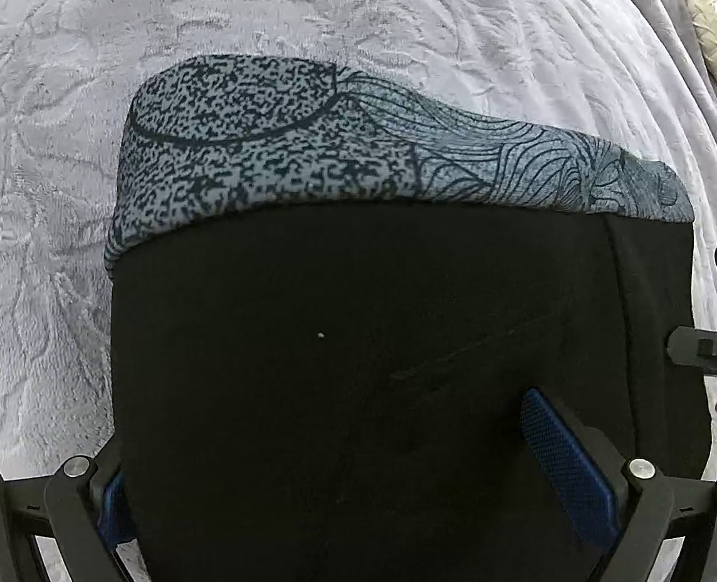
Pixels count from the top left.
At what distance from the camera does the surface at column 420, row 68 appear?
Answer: 13.9 cm
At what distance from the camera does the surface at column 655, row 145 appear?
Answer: 27.1 cm
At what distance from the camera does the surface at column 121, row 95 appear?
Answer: 8.6 cm
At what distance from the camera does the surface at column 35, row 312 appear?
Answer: 7.5 cm
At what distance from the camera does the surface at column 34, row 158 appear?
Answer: 7.4 cm
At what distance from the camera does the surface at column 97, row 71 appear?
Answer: 8.2 cm
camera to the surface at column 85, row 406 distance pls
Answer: 8.4 cm
